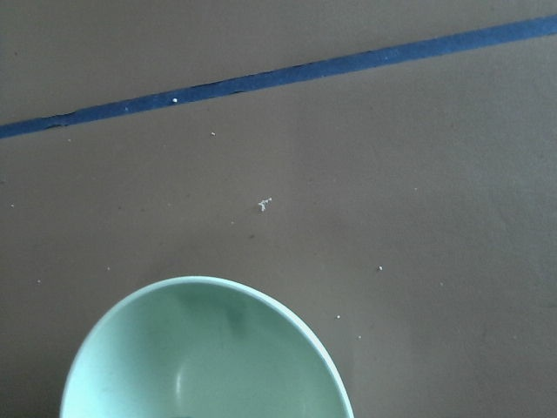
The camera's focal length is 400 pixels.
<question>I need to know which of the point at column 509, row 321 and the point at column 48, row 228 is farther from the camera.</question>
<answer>the point at column 48, row 228</answer>
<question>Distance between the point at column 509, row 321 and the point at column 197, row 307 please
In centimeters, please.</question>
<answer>around 15.8 centimeters</answer>
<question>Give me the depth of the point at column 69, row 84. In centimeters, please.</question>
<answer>around 27.9 centimeters</answer>
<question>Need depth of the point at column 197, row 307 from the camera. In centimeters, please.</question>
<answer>around 21.2 centimeters</answer>
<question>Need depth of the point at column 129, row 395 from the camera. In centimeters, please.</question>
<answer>around 21.0 centimeters</answer>
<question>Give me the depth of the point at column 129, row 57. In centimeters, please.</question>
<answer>around 26.9 centimeters</answer>
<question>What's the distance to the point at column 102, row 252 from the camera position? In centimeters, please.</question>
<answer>around 26.0 centimeters</answer>
